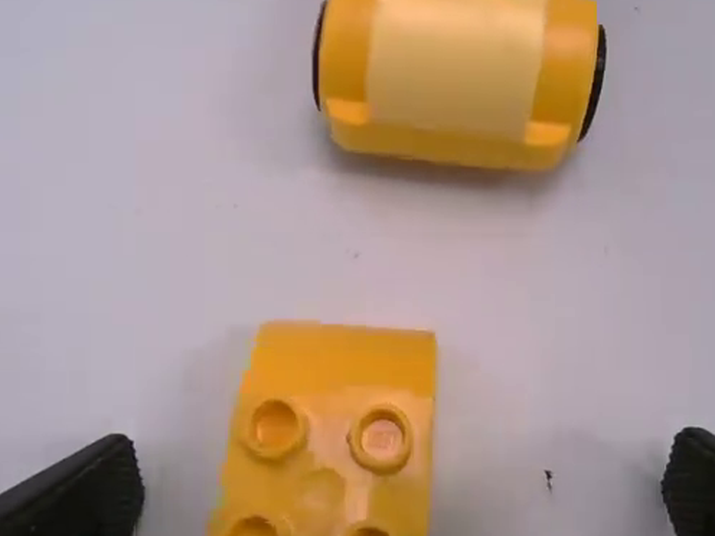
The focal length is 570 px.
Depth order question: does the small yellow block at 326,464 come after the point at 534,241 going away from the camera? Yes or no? no
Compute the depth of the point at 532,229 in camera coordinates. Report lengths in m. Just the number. 0.123
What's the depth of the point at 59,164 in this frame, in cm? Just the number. 13.9
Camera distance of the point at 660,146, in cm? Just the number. 13.1
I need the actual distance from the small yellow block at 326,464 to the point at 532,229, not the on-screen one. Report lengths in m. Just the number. 0.070
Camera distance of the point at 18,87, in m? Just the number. 0.152
